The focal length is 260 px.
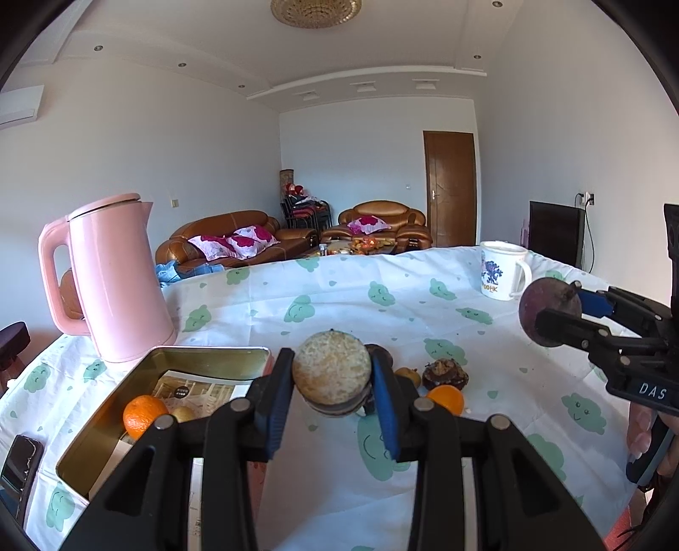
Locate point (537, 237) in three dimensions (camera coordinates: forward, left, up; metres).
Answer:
(1.494, -1.565, 0.397)

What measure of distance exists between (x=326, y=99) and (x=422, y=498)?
492.5 cm

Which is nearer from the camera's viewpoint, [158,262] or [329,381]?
[329,381]

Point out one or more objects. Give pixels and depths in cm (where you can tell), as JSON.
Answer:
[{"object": "small brown fruit", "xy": [408, 374]}, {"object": "phone", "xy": [18, 466]}, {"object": "white mug", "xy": [502, 269], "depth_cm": 38.6}, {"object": "open tin", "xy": [106, 428]}, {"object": "halved fruit", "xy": [332, 373], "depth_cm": 10.4}, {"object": "desk", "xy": [487, 321], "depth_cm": 33.5}]

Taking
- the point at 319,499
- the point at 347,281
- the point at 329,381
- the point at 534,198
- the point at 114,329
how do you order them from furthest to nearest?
1. the point at 534,198
2. the point at 347,281
3. the point at 114,329
4. the point at 319,499
5. the point at 329,381

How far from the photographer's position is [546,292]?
0.412 ft

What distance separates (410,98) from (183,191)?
3.83 metres

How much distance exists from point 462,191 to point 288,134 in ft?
10.85

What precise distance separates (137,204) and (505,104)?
3.75m

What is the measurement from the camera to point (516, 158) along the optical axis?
222.0 cm

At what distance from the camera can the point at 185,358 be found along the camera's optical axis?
0.25m

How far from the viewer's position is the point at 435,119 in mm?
3432

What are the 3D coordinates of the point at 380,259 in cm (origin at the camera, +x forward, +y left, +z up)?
(49.6, -9.3, 6.0)

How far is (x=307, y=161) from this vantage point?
168.78 inches

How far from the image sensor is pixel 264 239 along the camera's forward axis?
117.98 inches

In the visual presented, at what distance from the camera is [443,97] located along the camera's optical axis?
322.3cm

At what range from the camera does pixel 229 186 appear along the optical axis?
3.23 meters

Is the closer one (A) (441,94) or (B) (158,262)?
(B) (158,262)
